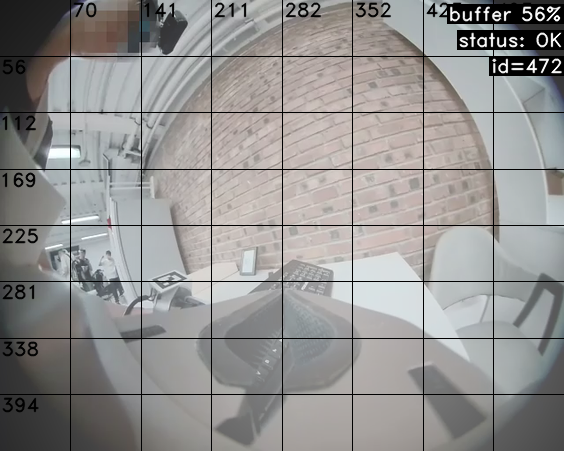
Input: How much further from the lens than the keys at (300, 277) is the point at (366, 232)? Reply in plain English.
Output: Relative to the camera, the point at (366, 232) is deeper than the keys at (300, 277) by 15 cm.
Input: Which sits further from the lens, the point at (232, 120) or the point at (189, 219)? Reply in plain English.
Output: Checking the point at (189, 219) against the point at (232, 120), the farther from the camera turns out to be the point at (189, 219).
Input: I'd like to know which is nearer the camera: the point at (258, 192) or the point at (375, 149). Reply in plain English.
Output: Comparing how far the point at (258, 192) and the point at (375, 149) are from the camera, the nearer is the point at (375, 149).
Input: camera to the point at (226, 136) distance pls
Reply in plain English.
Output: From the viewpoint of this photo, the point at (226, 136) is 73 cm away.
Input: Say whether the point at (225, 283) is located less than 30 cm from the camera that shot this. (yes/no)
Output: no
